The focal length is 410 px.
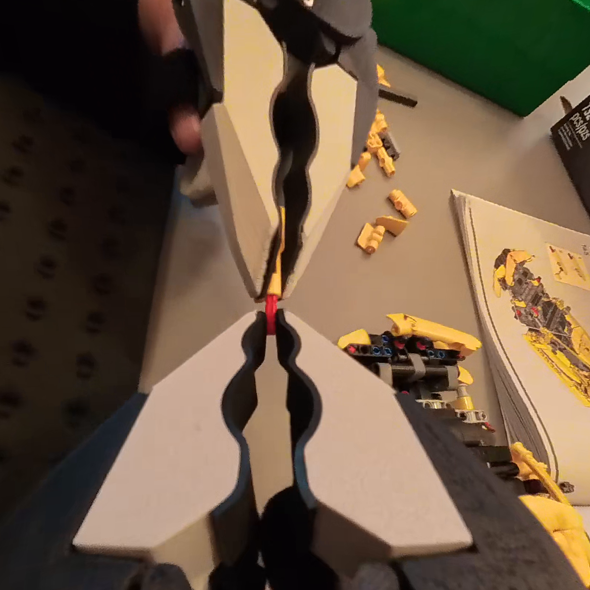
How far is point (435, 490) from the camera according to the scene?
0.069 metres

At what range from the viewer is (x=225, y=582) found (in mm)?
162

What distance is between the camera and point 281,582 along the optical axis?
6.72 inches

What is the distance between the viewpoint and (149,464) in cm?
7.2

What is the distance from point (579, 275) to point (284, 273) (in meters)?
0.361

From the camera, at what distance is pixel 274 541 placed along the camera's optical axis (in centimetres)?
17.8

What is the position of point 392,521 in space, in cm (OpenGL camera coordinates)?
(1.6, -3.8, -6.3)

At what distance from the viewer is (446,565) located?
0.186 feet

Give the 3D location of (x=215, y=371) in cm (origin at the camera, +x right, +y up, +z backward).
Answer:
(-2.0, -2.0, -9.9)

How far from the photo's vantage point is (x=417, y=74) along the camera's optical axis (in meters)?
0.465

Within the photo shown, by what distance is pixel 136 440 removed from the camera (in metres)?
0.078

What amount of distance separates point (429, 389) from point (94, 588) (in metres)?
0.230

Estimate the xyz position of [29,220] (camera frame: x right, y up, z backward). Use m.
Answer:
(-0.123, 0.032, -0.189)

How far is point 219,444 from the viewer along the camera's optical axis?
77 millimetres
